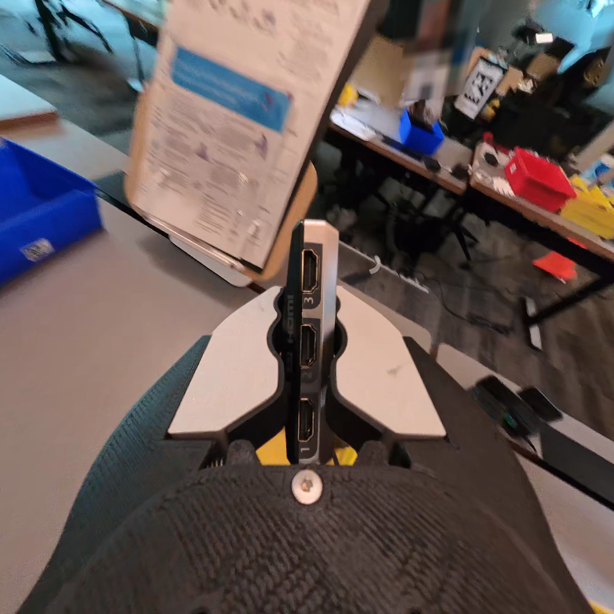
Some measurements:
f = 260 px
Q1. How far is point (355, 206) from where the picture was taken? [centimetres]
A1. About 205.2 cm.

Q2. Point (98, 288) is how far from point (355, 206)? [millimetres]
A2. 1906 mm or so.

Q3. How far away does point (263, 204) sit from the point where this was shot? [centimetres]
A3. Around 44.8 cm.

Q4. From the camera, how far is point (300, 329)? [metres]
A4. I'd say 0.092 m.

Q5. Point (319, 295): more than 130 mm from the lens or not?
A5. no

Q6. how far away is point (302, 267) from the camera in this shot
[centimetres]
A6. Depth: 9.0 cm.

